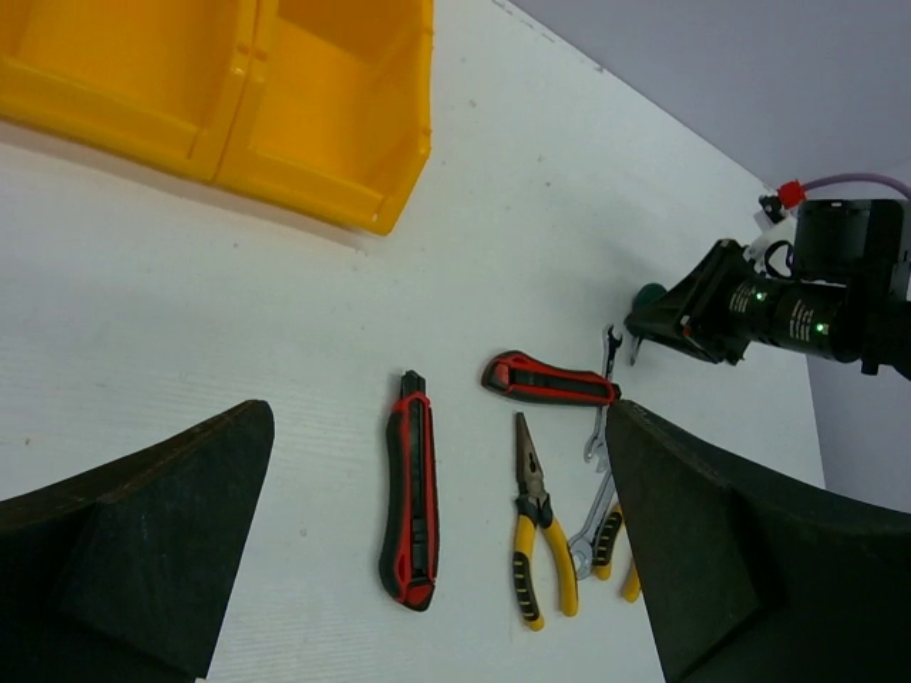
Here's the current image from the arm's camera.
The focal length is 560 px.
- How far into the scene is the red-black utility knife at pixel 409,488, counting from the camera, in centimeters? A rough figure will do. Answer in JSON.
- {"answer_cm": 37}
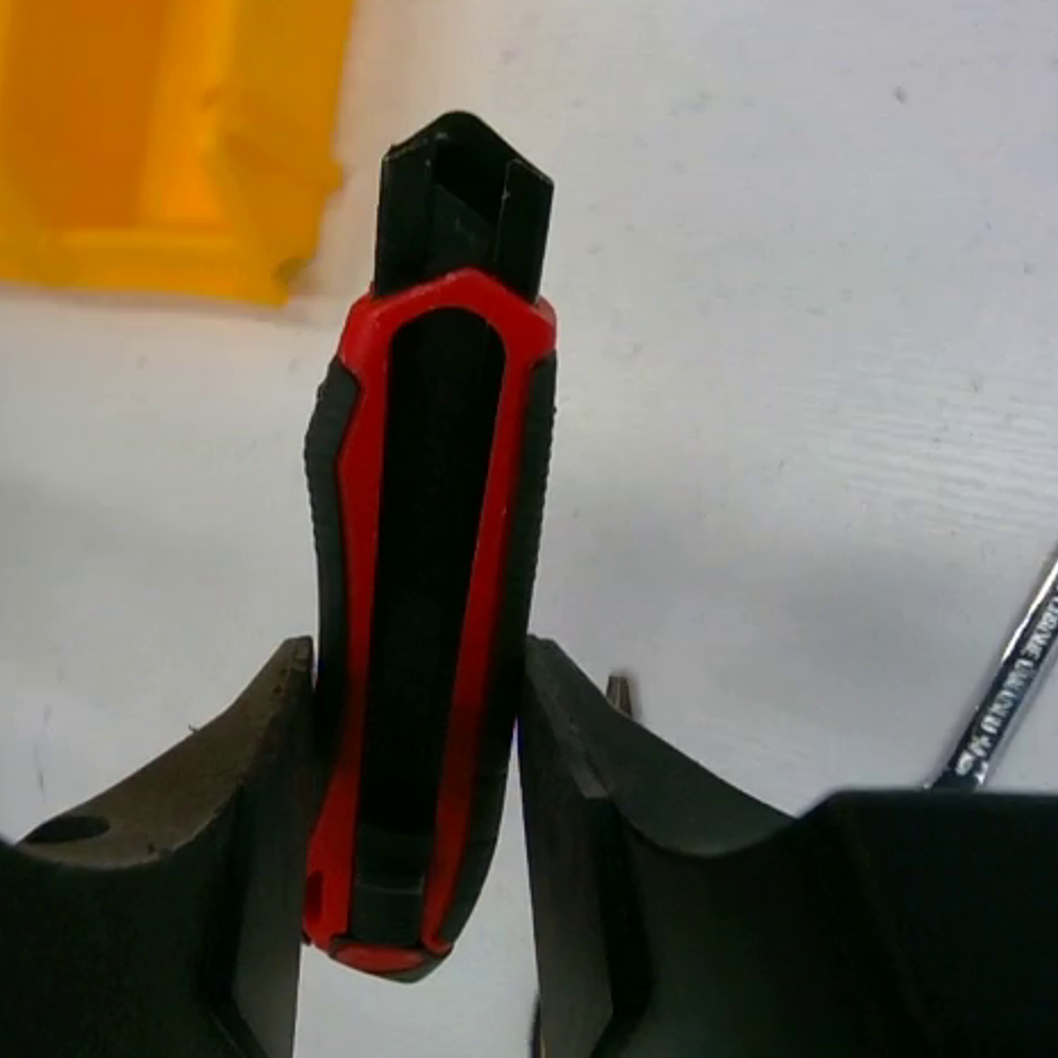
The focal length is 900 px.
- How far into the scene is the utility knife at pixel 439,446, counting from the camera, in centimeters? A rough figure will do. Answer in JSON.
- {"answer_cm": 12}
